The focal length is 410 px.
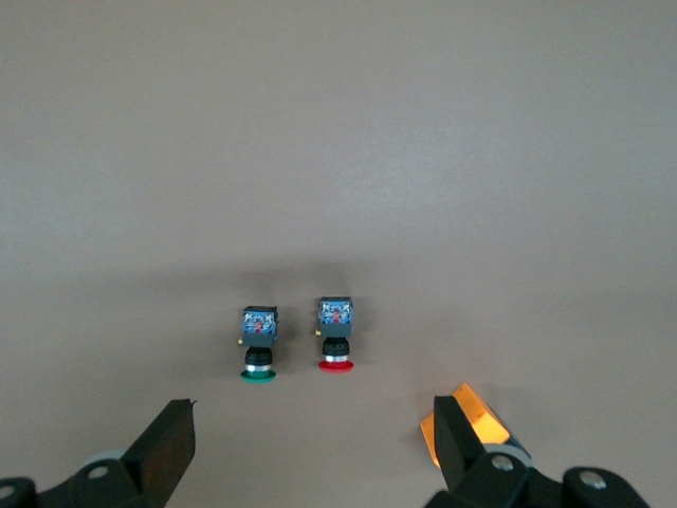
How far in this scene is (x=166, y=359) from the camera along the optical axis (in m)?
0.463

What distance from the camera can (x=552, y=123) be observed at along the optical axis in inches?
17.03

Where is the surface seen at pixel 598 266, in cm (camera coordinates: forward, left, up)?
(44.7, -28.4, -1.2)

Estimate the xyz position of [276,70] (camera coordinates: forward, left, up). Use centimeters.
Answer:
(43.0, 6.8, 19.6)

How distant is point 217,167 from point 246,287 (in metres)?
0.134

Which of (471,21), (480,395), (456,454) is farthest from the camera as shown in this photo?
(480,395)

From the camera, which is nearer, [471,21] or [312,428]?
[471,21]

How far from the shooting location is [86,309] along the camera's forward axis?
1.503 ft

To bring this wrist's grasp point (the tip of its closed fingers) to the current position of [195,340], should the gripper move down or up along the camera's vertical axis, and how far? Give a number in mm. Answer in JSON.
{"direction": "down", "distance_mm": 36}

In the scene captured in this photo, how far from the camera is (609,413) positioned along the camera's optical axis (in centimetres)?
46.4

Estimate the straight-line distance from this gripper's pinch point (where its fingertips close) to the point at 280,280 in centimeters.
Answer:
29.8

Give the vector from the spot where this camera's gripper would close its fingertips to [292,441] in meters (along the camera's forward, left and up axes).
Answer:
(0.308, 0.045, -0.156)

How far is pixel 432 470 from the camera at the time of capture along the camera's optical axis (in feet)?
1.553

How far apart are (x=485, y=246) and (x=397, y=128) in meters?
0.159

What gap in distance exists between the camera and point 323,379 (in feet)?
1.524

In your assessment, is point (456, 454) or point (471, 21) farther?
point (471, 21)

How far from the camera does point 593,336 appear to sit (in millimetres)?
455

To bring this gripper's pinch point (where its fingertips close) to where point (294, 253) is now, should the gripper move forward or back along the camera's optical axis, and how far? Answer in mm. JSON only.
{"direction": "forward", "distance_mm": 288}

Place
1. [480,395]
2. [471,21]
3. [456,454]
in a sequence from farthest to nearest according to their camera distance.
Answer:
[480,395], [471,21], [456,454]

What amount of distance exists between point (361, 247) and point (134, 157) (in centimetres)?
26.5

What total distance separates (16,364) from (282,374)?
306mm

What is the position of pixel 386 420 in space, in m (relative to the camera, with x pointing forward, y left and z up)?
(0.468, -0.053, -0.189)

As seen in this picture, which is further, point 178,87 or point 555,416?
point 555,416

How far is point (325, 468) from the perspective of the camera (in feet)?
1.556

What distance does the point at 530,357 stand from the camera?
45.9 centimetres

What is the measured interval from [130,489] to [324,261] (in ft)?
1.185

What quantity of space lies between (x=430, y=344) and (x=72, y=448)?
432 mm
